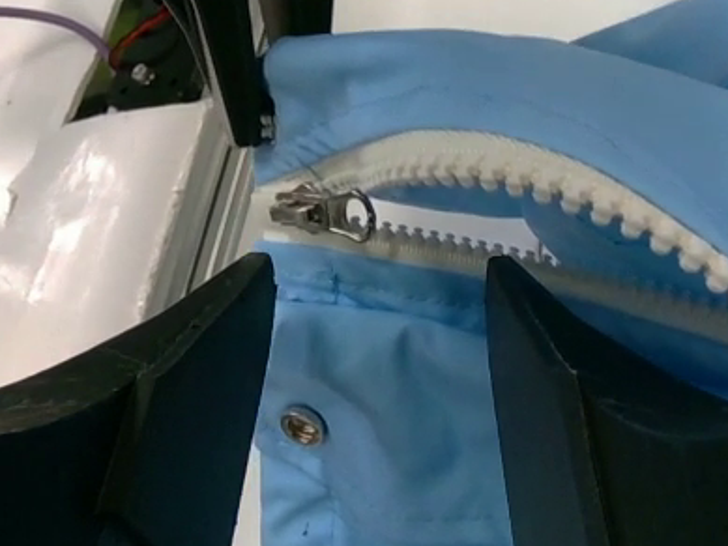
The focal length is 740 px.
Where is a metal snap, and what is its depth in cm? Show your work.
Pixel: (304, 425)
Opposite edges: (282, 415), (325, 437)
Span in the image = sqrt((325 - 282)^2 + (437 - 415)^2) = 48 px
True span ≈ 1.2 cm
Depth = focal length * true span / span in the image = 740 * 1.2 / 48 = 18.5 cm
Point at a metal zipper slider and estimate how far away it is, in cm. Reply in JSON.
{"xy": [311, 210], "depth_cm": 16.6}
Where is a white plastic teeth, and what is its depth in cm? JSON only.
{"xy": [416, 158], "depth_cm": 11.7}
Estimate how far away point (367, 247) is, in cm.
16.4
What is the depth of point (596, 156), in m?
0.10
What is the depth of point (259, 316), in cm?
13.1
